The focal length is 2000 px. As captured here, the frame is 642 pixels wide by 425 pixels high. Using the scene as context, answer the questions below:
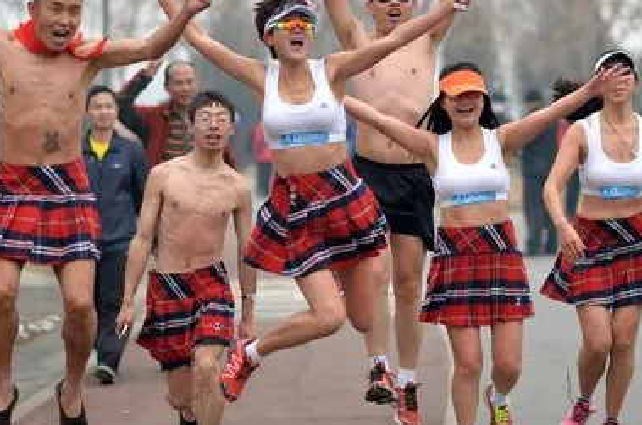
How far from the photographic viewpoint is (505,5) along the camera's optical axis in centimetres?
6872

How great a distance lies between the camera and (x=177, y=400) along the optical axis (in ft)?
33.2

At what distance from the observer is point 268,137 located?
9.91 metres

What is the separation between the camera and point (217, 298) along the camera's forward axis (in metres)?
10.0

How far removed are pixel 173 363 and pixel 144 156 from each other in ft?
13.0

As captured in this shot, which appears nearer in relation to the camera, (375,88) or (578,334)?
(375,88)

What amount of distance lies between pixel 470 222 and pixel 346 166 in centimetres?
67

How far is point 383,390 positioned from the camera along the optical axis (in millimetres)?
10463

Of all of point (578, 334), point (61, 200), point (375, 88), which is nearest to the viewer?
point (61, 200)

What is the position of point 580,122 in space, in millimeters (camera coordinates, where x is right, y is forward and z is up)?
(1343, 10305, 465)

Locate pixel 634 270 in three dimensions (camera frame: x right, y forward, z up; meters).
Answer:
(1.61, 10.21, -0.30)

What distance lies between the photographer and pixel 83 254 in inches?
365

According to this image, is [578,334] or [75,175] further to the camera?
[578,334]

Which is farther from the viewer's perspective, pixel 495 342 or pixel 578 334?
pixel 578 334

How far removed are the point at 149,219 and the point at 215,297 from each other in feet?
1.75

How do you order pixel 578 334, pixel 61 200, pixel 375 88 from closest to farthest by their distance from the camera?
1. pixel 61 200
2. pixel 375 88
3. pixel 578 334

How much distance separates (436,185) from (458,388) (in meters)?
1.01

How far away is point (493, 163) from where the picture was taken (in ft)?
32.1

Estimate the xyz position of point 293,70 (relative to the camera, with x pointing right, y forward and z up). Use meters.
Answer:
(-0.13, 9.80, 0.70)

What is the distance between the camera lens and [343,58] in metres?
9.78

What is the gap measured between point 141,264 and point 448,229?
154 centimetres

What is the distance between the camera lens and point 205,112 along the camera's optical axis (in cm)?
1016

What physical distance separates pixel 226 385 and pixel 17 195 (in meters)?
1.35
